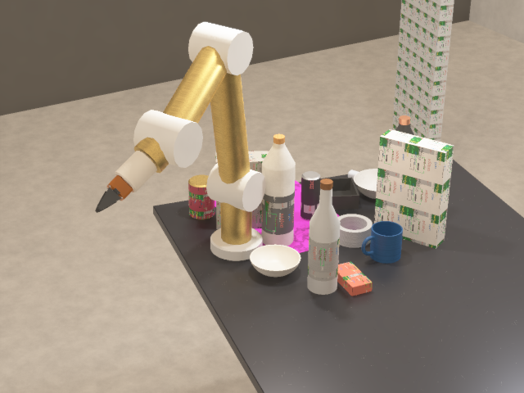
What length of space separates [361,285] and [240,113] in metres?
0.527

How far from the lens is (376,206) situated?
295.0cm

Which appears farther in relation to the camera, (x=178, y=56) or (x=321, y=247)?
(x=178, y=56)

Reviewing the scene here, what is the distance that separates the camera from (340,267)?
2758mm

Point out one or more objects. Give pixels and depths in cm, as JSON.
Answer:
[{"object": "bottle", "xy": [278, 195], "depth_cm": 282.1}]

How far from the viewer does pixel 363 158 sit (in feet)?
17.972

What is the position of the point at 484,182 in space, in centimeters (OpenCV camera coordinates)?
(109.4, -7.0, 525.3)

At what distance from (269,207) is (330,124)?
10.054 ft

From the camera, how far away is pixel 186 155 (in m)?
2.393

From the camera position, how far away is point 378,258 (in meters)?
2.829

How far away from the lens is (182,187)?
5176 mm

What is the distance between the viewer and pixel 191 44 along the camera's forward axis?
2.550 metres

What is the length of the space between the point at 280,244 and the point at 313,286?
0.777 ft

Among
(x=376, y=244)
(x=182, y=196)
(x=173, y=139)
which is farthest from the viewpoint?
(x=182, y=196)

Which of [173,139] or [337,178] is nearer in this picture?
[173,139]

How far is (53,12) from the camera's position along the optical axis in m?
5.830

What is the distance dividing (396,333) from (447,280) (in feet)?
0.940

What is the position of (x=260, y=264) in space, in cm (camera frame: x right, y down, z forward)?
(-0.3, 17.7, 280.4)
